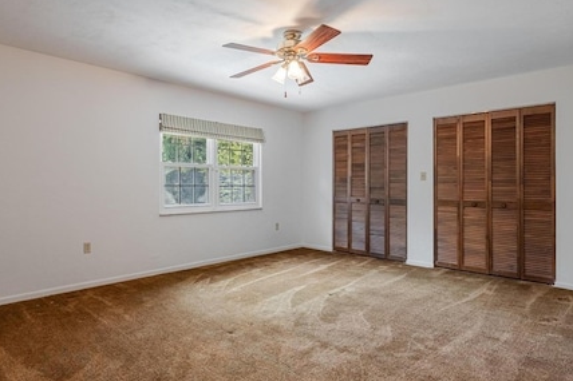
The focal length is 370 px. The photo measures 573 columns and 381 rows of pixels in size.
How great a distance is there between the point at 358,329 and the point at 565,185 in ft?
9.84

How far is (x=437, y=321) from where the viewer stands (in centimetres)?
318

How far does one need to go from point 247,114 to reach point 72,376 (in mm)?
4114

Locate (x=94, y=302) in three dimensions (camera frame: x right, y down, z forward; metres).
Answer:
(-1.78, 1.04, 3.17)

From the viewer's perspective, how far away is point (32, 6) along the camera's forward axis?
7.63 feet

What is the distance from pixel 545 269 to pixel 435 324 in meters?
2.12

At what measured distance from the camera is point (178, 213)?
4.45 meters

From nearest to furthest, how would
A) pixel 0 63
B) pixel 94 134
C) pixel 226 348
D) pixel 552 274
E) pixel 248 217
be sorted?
pixel 226 348, pixel 0 63, pixel 94 134, pixel 552 274, pixel 248 217

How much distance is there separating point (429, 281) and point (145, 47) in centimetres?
391

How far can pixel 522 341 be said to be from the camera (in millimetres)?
2873

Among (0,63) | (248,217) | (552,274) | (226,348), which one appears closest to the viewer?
(226,348)

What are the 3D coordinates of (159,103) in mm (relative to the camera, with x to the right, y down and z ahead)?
(-1559, -1061, 4245)

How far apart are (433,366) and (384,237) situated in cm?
319

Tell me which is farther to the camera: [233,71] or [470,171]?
[470,171]

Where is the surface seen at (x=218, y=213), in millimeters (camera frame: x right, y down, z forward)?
(-969, 313, 4990)

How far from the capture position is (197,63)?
11.9 ft

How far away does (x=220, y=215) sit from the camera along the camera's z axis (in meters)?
5.01

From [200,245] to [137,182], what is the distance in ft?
4.03

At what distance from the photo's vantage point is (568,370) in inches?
97.5

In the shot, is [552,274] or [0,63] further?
[552,274]

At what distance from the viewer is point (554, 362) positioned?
2573 millimetres

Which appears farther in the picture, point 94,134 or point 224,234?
point 224,234

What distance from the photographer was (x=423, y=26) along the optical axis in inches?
120
